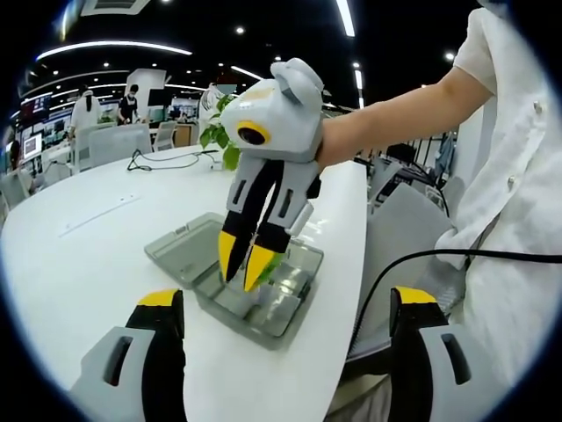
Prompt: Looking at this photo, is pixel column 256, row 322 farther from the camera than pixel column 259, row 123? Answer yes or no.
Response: Yes

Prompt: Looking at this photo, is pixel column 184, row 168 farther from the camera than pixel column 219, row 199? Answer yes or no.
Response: Yes

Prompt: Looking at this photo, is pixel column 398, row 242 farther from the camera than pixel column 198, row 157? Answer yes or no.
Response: No

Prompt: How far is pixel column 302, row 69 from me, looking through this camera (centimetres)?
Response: 10.4

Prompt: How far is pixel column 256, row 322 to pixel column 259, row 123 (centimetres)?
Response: 21.1

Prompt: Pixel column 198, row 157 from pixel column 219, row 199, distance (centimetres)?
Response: 52.7

